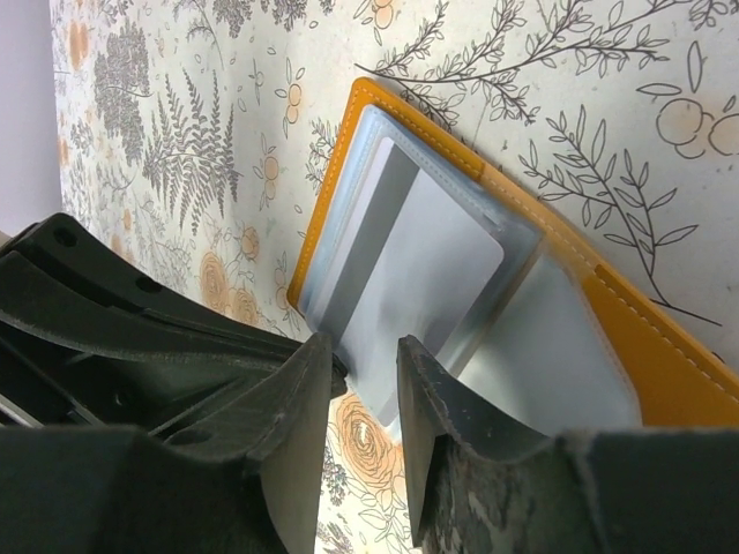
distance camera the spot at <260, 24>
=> ~22.5 cm
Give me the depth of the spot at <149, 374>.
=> ~17.9 cm
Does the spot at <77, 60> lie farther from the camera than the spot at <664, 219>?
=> yes
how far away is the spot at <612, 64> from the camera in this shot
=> ~11.4 cm
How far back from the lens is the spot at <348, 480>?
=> ~21.5 cm
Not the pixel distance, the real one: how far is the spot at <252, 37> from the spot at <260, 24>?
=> ~0.9 cm
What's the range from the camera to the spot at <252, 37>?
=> ~23.2 cm
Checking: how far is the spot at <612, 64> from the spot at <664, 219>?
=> ~3.8 cm
